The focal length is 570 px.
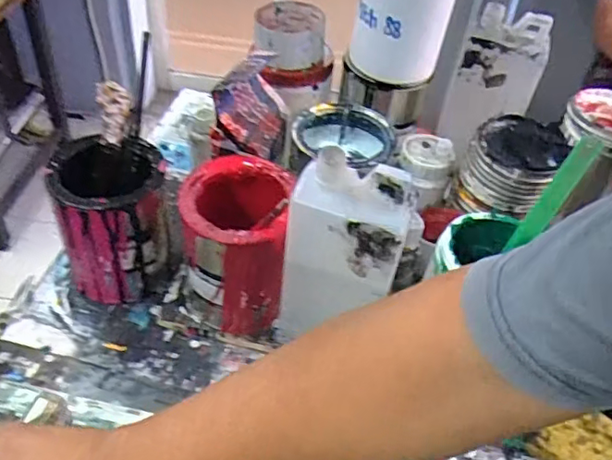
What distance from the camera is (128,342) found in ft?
1.91

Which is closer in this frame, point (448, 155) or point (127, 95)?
point (127, 95)

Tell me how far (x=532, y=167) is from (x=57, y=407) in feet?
1.62

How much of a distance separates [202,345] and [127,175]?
18.7 centimetres

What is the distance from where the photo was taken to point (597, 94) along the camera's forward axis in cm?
71.0

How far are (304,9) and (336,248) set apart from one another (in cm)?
34.9

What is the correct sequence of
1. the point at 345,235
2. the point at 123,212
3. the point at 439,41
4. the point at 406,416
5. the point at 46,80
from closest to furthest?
the point at 406,416, the point at 345,235, the point at 123,212, the point at 439,41, the point at 46,80

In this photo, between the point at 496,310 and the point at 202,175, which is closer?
the point at 496,310

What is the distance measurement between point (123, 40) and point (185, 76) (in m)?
0.32

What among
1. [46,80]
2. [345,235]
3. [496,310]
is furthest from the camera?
[46,80]

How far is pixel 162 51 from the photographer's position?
2272 mm

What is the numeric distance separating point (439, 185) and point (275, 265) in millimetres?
248

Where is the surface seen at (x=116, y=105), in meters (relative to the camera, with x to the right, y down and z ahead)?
(-0.182, -0.120, 0.556)

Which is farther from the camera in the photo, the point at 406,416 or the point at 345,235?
the point at 345,235

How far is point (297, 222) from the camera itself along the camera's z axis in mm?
463

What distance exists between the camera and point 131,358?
22.41 inches

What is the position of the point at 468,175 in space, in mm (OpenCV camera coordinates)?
(184, -63, 650)

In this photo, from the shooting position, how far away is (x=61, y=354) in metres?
0.56

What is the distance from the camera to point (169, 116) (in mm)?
866

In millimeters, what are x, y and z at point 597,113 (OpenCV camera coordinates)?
(349, -140, 683)

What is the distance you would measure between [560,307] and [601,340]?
21 mm

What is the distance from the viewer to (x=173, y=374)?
56.1 cm

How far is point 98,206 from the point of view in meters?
0.51
